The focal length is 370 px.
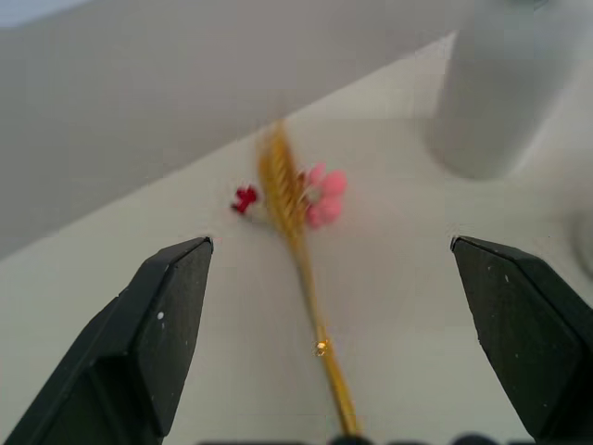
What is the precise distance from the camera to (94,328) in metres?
0.06

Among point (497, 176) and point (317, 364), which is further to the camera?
point (497, 176)

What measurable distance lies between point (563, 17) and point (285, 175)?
0.18m

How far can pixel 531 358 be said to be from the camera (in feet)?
0.23

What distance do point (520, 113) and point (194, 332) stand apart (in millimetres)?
238

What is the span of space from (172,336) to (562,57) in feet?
0.80

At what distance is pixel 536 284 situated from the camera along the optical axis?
0.231 ft

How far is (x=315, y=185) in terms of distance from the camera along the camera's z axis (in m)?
0.26

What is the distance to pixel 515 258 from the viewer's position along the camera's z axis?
3.07 inches

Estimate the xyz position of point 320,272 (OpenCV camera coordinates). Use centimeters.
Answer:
(1.6, 3.3, 25.1)

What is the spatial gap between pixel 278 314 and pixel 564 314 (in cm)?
18.8

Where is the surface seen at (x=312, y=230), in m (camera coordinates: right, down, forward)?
(0.012, 0.004, 0.270)

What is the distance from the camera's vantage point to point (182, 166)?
316 millimetres

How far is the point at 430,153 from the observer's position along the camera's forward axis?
30.0cm

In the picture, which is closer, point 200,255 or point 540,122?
point 200,255

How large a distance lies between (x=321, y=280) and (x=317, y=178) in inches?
2.92

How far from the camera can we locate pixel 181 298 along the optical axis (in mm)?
77

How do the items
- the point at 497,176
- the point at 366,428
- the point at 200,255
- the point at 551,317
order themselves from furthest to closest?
the point at 497,176 → the point at 366,428 → the point at 200,255 → the point at 551,317

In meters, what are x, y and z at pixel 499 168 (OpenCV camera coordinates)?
(0.151, -0.042, 0.270)

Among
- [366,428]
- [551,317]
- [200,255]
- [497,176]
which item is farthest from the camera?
[497,176]

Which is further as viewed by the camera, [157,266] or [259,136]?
[259,136]

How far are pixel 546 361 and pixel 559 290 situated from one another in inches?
0.53

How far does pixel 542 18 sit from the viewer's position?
0.630ft
